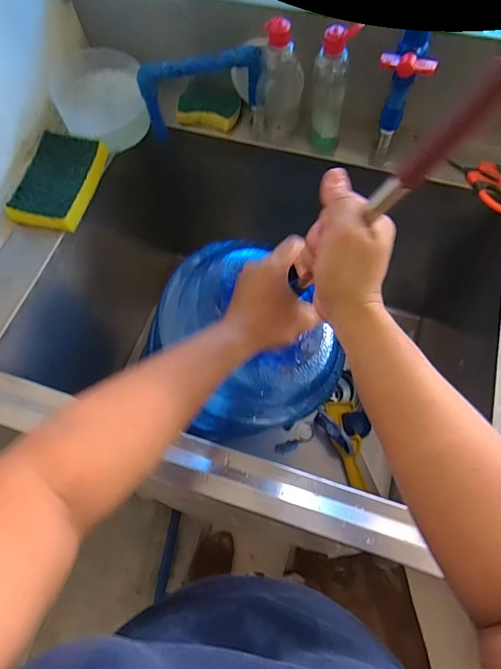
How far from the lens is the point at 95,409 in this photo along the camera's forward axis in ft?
0.97

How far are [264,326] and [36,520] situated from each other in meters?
0.24

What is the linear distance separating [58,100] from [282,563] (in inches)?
48.57

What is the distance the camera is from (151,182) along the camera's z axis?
742 mm

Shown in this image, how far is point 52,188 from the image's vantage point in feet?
1.91

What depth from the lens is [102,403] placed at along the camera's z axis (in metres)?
0.30

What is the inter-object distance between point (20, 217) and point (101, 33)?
349 mm

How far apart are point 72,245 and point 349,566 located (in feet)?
3.82

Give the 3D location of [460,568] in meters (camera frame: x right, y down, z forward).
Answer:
(0.124, 0.138, 0.241)

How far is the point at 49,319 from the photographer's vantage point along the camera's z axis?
60.7cm

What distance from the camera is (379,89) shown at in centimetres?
62.9

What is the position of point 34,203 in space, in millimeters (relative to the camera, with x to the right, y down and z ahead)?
(-301, -182, 570)

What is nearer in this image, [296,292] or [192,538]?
[296,292]

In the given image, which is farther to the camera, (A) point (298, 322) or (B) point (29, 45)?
(B) point (29, 45)

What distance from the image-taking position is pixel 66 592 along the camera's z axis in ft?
3.27

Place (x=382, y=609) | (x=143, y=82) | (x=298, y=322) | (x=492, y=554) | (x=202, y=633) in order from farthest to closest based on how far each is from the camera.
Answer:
1. (x=382, y=609)
2. (x=143, y=82)
3. (x=298, y=322)
4. (x=202, y=633)
5. (x=492, y=554)

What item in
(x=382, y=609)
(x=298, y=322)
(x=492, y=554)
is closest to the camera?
(x=492, y=554)

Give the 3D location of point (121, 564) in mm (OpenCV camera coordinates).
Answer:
(-339, 605, 1075)

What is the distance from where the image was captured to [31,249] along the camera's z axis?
580 millimetres

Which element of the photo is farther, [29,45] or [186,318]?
[29,45]

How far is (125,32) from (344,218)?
0.62 m

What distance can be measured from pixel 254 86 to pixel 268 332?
1.355ft

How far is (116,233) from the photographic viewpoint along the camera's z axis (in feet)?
2.44
